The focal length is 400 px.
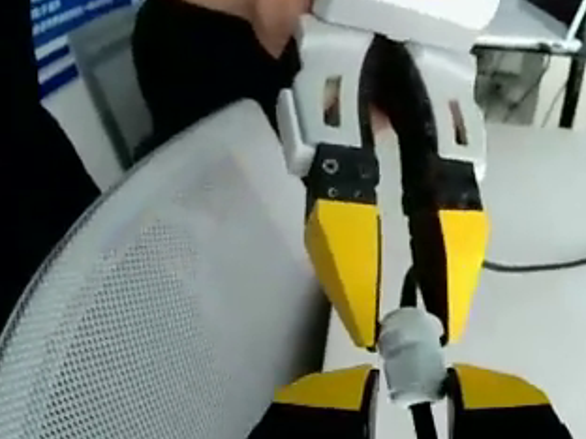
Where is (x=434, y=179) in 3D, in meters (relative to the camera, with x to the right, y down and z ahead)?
(0.053, -0.015, 0.141)

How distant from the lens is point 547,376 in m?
0.245

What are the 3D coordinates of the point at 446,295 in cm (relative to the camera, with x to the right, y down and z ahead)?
(5.2, 2.8, 13.0)

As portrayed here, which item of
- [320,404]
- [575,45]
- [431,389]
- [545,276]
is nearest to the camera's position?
[320,404]

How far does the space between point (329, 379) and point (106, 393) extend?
0.539ft

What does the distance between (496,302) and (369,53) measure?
0.841 feet

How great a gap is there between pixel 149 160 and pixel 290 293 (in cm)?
16.4

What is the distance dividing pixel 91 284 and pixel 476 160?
21.4cm

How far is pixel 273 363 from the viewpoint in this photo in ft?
0.994

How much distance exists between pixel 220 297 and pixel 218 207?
0.068 meters

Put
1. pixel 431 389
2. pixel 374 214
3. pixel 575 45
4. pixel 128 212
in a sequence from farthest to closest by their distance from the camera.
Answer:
pixel 575 45 → pixel 128 212 → pixel 374 214 → pixel 431 389

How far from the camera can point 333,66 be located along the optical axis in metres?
0.150

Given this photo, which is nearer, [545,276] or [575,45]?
[545,276]

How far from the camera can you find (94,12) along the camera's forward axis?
4.363 feet

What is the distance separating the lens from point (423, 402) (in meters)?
0.110

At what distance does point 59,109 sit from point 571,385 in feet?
5.378

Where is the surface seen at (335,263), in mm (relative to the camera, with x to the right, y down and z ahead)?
(13, 14, 127)

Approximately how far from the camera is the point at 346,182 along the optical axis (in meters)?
0.135

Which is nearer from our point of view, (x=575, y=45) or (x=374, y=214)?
(x=374, y=214)

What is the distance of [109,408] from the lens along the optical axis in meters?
0.193

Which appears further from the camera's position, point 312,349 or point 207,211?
point 312,349

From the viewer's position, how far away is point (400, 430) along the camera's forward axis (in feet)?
0.796

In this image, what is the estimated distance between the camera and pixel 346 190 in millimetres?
134
